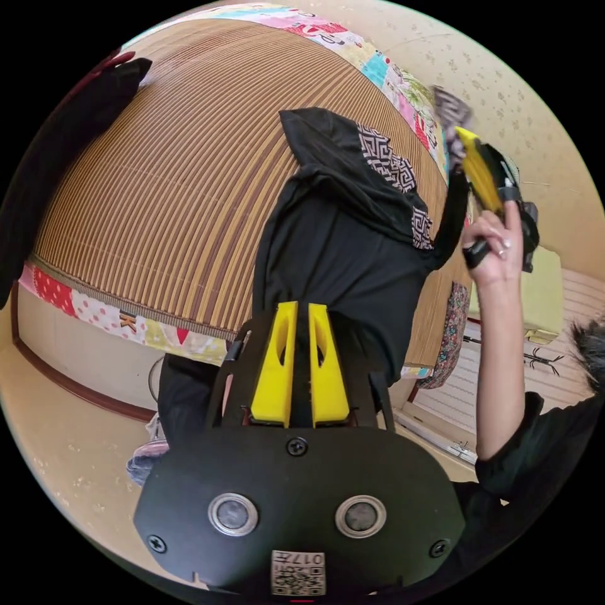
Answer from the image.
the spot at pixel (305, 159) depth value: 26.0 centimetres.
camera-to-spot at pixel (364, 280) distance: 39.4 centimetres.
3D dist the spot at pixel (217, 250) to the spot at pixel (225, 333): 13.3 centimetres.
the spot at pixel (382, 193) z distance from camera: 39.2 centimetres.
the spot at pixel (217, 250) distance from viewpoint: 24.9 centimetres.
further back: the spot at pixel (225, 333) or the spot at pixel (393, 334): The spot at pixel (393, 334).
the spot at pixel (179, 203) observed depth: 20.4 centimetres.
est. distance the spot at pixel (393, 334) to the spot at pixel (382, 193): 39.0 centimetres.
